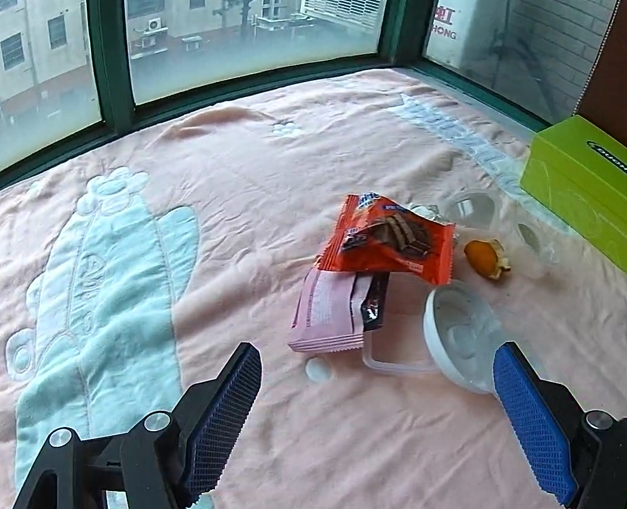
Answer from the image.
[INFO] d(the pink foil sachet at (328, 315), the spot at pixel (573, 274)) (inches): 11.2
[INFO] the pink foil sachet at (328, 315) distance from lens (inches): 10.2
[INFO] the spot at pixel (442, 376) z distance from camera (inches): 10.3
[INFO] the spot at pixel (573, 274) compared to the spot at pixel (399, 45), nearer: spot at pixel (573, 274)
